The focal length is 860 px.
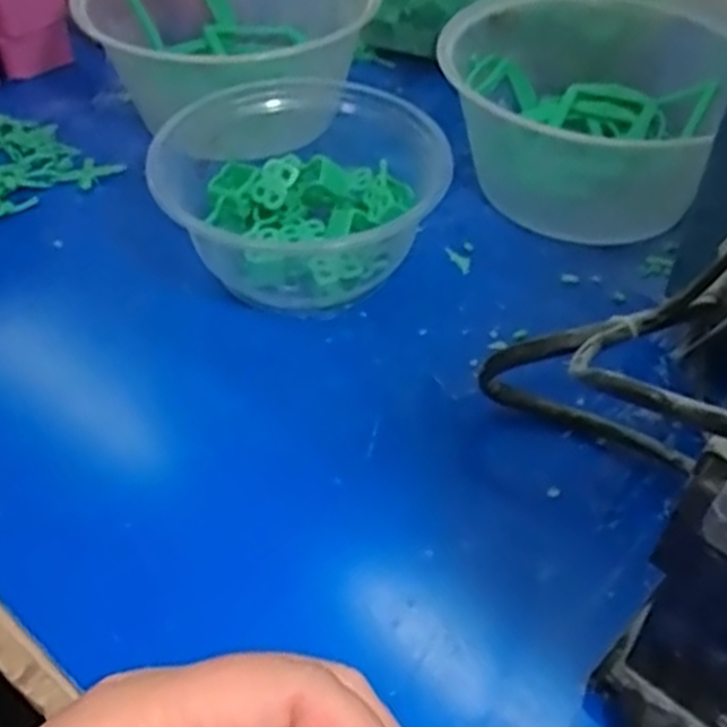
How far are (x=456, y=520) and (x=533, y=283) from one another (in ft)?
0.471

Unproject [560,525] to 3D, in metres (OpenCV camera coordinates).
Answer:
(0.074, 0.061, 0.327)

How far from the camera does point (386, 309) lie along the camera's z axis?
406 millimetres

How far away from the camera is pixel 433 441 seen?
0.354 m

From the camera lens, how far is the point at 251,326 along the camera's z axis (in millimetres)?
398

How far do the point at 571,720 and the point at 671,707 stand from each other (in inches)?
1.24

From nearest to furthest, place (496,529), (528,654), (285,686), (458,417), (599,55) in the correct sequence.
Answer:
(285,686)
(528,654)
(496,529)
(458,417)
(599,55)

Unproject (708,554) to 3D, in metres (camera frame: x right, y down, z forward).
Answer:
(0.085, 0.047, 0.213)

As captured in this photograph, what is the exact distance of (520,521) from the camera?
0.328m

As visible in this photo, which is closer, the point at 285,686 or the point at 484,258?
the point at 285,686

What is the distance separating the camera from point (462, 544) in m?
0.321

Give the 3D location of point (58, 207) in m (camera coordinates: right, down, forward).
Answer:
(-0.161, -0.083, 0.457)

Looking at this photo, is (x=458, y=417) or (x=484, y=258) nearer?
(x=458, y=417)

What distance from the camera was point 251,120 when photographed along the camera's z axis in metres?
0.430

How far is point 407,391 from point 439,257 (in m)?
0.090

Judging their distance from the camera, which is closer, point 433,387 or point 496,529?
point 496,529

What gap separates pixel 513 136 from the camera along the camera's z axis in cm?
45.1

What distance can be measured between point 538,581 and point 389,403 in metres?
0.097

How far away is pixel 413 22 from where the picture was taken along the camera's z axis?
53.2cm

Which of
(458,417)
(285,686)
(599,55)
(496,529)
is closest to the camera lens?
(285,686)

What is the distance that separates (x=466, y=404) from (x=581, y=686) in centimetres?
12.4

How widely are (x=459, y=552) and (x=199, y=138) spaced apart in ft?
0.777

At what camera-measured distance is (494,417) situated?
0.364 metres
